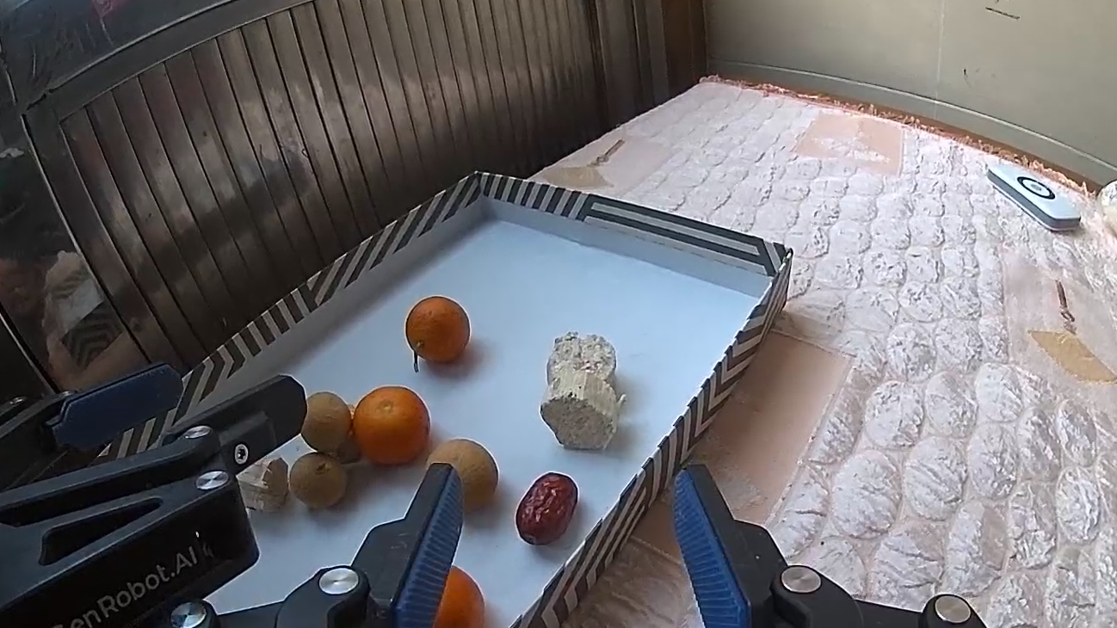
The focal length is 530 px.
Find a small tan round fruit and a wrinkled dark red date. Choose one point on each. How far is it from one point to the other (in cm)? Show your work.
Small tan round fruit: pixel (476, 469), depth ≈ 19.1 cm
Wrinkled dark red date: pixel (547, 507), depth ≈ 18.2 cm
Gap in the image plane ≈ 2.9 cm
Depth gap = 19.1 - 18.2 = 0.9 cm
Total distance = √(gap in the image plane² + depth gap²) = √(2.9² + 0.9²) = 3.0 cm
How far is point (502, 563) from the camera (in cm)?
18.2
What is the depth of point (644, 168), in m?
0.41
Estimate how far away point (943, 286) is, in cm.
26.1
